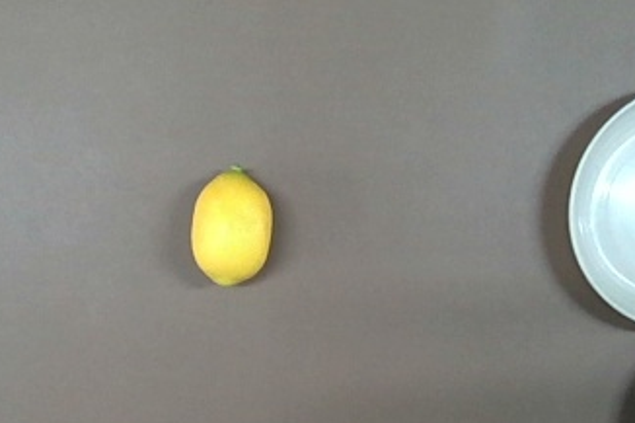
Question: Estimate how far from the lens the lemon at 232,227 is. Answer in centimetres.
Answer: 56.9 centimetres

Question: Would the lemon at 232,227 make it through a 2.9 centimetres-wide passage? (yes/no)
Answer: no

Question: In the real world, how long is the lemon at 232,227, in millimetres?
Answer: 91 millimetres

